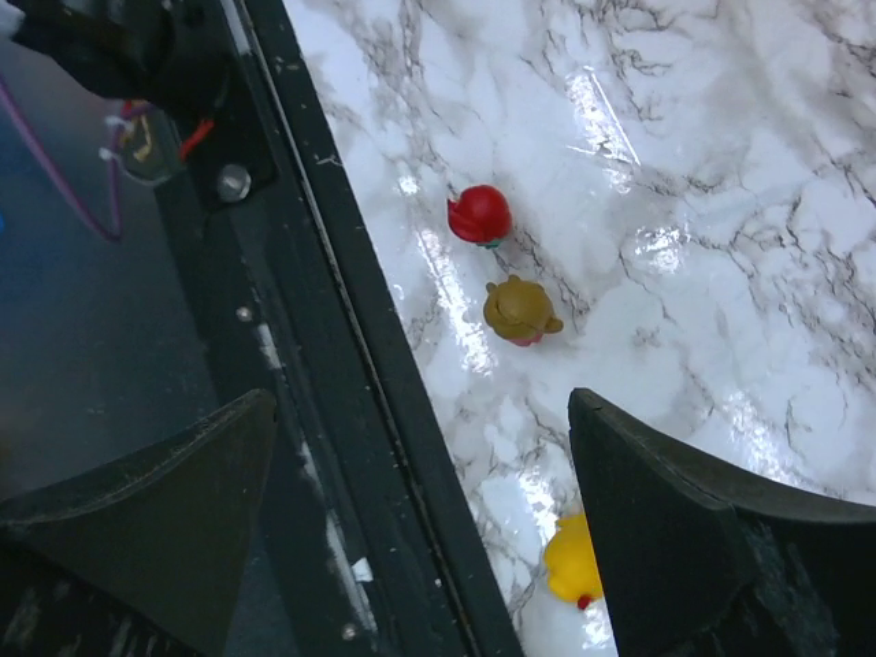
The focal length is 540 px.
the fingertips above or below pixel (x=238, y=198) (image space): below
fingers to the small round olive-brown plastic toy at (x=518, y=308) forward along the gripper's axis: 11.7 cm
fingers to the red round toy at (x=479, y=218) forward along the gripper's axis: 16.4 cm
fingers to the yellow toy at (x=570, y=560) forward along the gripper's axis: 0.7 cm
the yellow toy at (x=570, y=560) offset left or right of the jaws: 7.3 cm to the right
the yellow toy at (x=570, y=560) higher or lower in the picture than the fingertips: lower
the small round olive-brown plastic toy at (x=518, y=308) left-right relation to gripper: right
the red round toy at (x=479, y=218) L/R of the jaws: right
